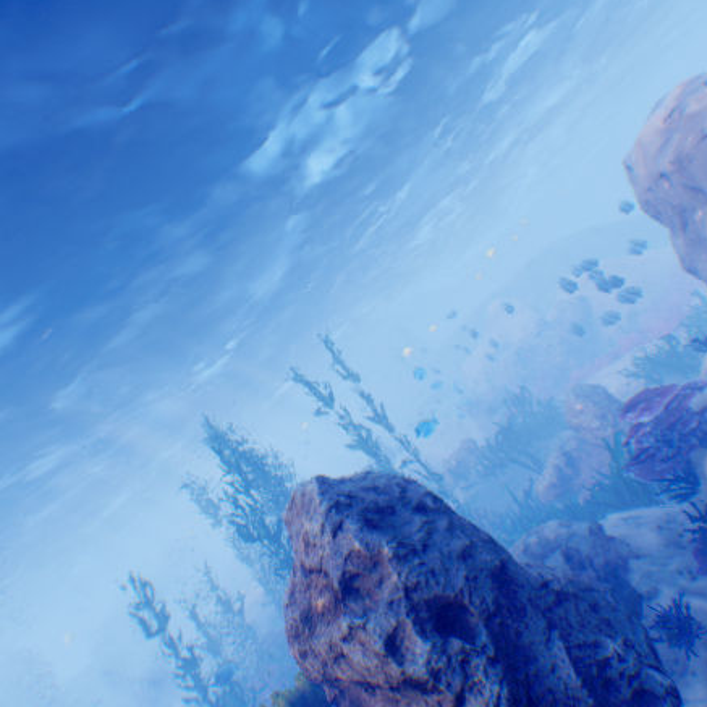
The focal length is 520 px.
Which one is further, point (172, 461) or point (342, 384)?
point (342, 384)

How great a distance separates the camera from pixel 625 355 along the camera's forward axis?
2149cm

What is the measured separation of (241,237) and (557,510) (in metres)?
12.6

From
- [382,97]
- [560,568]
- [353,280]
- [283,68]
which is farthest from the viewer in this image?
[353,280]

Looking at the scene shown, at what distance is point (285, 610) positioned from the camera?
17.8ft

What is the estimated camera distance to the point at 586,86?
36.7m

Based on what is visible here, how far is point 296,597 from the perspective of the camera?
5384mm

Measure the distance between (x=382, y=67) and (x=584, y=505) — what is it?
1333cm

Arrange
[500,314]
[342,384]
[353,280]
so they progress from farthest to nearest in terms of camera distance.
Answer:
[342,384] > [500,314] > [353,280]

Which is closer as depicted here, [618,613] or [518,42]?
[618,613]

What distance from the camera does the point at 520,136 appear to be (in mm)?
34774

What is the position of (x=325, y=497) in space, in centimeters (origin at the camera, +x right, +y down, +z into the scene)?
(-30, 141, 544)

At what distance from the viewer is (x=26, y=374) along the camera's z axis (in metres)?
15.2

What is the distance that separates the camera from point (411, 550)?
513 cm

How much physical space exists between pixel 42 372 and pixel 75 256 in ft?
17.6

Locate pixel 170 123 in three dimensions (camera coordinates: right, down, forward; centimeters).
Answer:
(-419, -528, 1099)

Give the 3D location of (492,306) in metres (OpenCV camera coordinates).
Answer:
(9.86, -3.64, 38.04)

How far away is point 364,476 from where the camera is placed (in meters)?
6.12

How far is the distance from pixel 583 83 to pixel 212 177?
3239 cm

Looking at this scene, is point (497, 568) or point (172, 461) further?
point (172, 461)

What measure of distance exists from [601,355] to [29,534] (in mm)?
30409

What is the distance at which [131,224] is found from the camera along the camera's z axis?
1293 cm

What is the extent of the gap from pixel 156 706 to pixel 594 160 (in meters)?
83.5
